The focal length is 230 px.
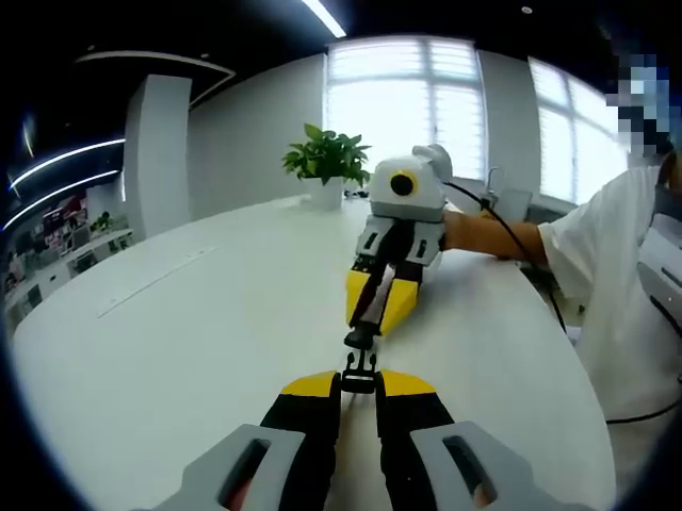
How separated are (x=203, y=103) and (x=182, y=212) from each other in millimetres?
1966

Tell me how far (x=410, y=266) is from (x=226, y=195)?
128.89 inches

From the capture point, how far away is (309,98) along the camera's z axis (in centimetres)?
198.6

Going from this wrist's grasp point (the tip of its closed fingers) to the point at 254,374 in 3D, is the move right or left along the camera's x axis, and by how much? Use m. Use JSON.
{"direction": "left", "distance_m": 0.068}

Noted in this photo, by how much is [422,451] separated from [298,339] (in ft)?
0.490

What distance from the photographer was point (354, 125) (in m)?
2.071

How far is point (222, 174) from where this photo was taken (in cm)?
261.4

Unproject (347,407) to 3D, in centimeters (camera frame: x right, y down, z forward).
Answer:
(-0.2, 8.5, 12.0)

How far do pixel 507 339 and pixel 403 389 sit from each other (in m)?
0.141

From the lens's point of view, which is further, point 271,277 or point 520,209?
point 520,209

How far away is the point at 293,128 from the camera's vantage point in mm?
2163

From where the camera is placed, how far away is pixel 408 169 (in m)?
0.190

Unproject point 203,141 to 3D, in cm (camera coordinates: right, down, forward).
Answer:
(-226.4, -195.6, 249.7)

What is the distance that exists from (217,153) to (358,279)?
342.2 centimetres

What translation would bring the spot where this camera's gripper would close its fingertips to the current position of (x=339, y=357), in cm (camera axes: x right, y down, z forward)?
(-0.6, 1.6, 3.7)

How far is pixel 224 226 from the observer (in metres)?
0.639

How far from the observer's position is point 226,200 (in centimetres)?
275.4

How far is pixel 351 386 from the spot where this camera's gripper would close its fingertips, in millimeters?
19

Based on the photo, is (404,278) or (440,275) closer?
(404,278)

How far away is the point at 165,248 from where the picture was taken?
45.6cm

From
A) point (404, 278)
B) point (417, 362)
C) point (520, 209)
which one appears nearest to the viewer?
point (417, 362)

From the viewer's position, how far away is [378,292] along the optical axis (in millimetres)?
254

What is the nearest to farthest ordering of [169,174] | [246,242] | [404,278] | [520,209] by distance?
1. [404,278]
2. [246,242]
3. [520,209]
4. [169,174]

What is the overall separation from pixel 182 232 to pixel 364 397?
80.0cm

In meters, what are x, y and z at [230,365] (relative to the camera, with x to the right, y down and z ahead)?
(-0.093, 0.075, 0.146)

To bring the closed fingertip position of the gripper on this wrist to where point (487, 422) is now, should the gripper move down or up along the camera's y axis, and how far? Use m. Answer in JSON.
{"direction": "down", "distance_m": 0.042}

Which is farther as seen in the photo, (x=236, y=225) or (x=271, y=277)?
(x=236, y=225)
